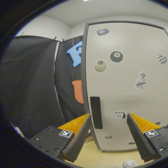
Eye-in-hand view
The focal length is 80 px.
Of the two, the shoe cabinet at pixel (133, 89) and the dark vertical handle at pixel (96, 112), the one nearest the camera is the shoe cabinet.
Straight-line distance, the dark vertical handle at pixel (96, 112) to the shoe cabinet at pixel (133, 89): one hundred sixty-two millimetres.
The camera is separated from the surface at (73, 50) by one thousand sixteen millimetres.
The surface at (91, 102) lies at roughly two hundred sixty-one millimetres from the camera.
